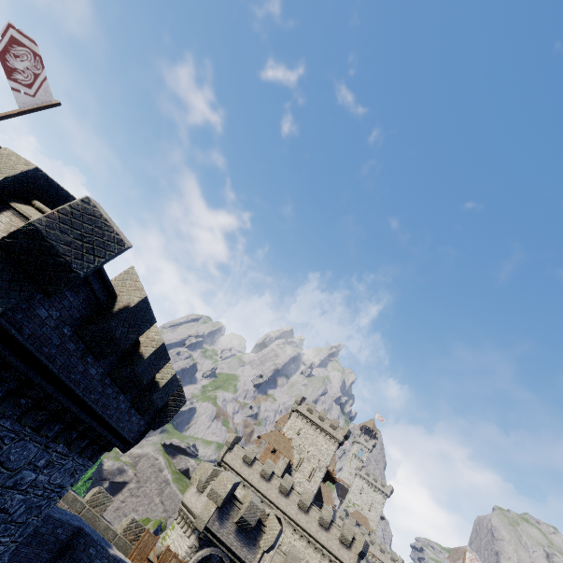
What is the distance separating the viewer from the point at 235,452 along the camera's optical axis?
138ft

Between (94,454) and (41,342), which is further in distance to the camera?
(94,454)

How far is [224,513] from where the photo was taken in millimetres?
22304

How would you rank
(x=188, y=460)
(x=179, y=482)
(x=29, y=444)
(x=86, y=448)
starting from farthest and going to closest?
(x=188, y=460) > (x=179, y=482) > (x=86, y=448) > (x=29, y=444)

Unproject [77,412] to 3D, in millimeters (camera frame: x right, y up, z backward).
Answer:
(-6151, -3923, -8899)

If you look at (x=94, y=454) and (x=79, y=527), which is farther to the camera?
(x=79, y=527)

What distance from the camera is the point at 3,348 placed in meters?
6.05

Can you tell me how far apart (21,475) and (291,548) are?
34.7m

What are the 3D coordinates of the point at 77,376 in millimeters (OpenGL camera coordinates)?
(-5605, -2604, -8098)

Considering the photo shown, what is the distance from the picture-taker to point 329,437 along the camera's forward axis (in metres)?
56.4

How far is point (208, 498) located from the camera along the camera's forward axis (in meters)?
22.5

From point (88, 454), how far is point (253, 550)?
18.4 metres

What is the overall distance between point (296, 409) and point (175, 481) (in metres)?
38.4

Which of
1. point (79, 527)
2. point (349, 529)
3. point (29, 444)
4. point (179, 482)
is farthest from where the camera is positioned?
point (179, 482)

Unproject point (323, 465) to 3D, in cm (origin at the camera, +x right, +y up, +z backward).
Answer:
(734, -3250, -5332)

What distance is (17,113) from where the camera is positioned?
11.6 m

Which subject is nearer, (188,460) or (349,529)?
(349,529)

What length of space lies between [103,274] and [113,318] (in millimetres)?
1196

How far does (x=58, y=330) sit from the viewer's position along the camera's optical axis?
687 cm

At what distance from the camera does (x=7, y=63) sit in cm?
1044

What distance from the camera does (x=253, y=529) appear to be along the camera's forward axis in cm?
2297

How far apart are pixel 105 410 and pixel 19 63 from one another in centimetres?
1289

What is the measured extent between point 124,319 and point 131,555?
1989 centimetres
